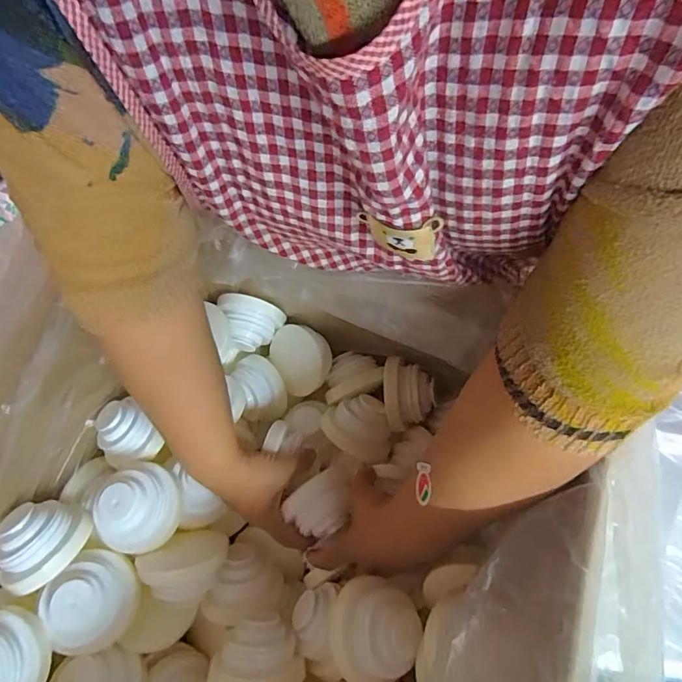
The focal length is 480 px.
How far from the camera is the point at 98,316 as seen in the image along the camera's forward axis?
34.5 centimetres

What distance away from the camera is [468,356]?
40.4cm

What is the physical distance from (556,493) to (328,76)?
264mm

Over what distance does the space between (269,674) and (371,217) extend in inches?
16.26

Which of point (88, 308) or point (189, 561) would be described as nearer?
point (88, 308)

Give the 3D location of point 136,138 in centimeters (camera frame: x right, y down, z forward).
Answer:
(-11.0, -10.8, 25.5)

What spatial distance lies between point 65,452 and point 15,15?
0.435m

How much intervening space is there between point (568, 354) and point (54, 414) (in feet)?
1.497

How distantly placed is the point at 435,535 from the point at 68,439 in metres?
0.391

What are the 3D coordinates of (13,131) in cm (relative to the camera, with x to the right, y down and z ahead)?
(-16.7, -10.7, 24.3)

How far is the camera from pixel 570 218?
23.0 cm

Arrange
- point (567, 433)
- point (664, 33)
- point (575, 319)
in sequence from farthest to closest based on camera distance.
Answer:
1. point (567, 433)
2. point (575, 319)
3. point (664, 33)

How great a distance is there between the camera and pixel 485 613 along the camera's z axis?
28.3cm

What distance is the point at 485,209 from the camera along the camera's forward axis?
246mm

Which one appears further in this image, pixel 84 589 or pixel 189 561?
pixel 189 561

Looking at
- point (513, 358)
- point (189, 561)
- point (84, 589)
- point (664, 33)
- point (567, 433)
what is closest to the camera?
point (664, 33)

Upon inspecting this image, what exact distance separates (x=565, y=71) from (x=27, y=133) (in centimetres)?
25.0

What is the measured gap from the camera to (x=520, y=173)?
0.219 meters

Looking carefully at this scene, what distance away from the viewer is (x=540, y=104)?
0.185m

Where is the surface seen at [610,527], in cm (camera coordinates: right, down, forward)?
(15.3, 10.6, 27.0)

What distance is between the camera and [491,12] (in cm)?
17.1

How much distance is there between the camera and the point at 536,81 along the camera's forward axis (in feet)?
0.583

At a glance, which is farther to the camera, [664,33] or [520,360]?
[520,360]
